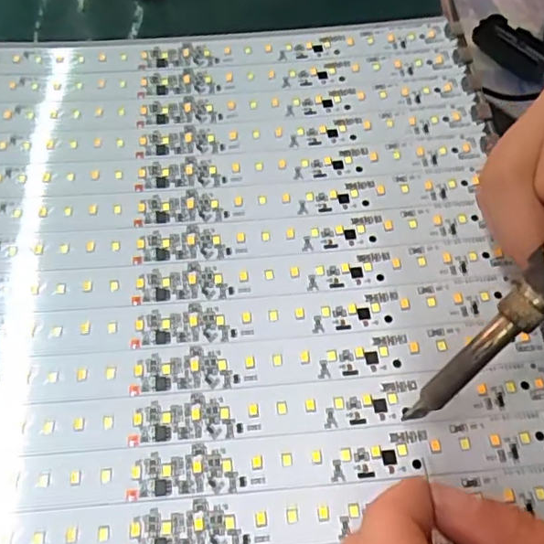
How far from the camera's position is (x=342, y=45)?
273 millimetres

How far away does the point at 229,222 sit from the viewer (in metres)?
0.232

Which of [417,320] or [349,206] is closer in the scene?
[417,320]

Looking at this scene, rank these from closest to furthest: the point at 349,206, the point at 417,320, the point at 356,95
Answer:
the point at 417,320 → the point at 349,206 → the point at 356,95

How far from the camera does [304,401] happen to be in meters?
0.201

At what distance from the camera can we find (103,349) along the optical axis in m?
0.208

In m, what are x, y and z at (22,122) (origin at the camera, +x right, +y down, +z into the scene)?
(-0.111, -0.067, 0.252)

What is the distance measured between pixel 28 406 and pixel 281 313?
9.4cm

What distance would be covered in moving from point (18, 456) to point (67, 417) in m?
0.019

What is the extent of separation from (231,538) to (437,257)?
0.125 metres

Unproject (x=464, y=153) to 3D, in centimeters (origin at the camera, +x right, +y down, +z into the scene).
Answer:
(8.3, -5.1, 24.5)

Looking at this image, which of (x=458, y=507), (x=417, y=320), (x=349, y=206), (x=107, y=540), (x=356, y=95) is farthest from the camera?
(x=356, y=95)

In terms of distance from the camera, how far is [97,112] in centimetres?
25.4

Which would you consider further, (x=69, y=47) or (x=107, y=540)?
(x=69, y=47)

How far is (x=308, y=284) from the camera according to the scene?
220 mm

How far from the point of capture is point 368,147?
0.248 metres

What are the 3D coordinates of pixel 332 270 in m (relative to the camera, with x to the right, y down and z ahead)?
(0.023, -0.001, 0.223)

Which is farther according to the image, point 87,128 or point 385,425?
point 87,128

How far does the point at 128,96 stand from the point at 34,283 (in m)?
0.098

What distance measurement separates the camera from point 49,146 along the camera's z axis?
0.246m

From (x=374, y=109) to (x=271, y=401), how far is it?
14.0cm

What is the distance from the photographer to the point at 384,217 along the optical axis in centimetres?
23.3

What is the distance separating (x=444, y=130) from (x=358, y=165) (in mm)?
43
